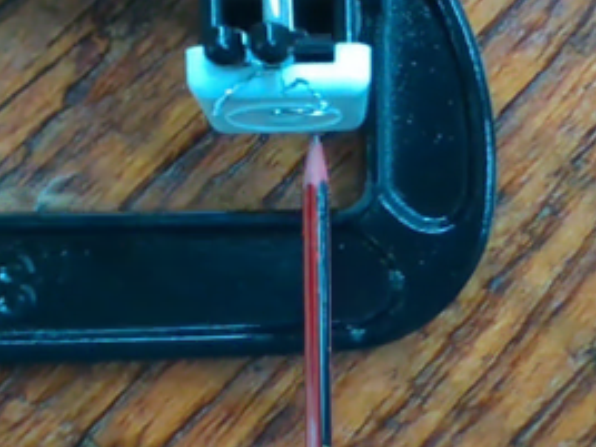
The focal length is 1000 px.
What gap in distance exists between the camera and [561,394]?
31.5 cm

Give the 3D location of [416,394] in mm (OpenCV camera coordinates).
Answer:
(38, 55, 318)

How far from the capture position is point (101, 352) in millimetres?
313

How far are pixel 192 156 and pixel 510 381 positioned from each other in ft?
0.410

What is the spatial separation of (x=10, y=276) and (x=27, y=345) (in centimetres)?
2.2

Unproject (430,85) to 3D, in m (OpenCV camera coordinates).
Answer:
(0.041, -0.043, 0.311)

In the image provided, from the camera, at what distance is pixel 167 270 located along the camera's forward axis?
0.311 m

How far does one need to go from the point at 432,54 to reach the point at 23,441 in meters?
0.177

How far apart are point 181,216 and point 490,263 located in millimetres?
99

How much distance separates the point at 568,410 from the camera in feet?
1.033

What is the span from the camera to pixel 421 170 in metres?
0.309

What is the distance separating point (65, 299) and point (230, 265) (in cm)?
5.2

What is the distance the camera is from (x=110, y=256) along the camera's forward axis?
12.32 inches

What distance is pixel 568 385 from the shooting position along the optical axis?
316mm

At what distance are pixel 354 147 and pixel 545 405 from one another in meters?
0.102

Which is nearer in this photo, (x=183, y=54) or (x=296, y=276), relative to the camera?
(x=296, y=276)

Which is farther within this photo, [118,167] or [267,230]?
[118,167]

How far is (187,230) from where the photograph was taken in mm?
310

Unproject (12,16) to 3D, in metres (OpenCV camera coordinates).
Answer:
(-0.093, -0.067, 0.332)

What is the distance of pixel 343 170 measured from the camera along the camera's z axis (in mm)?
324
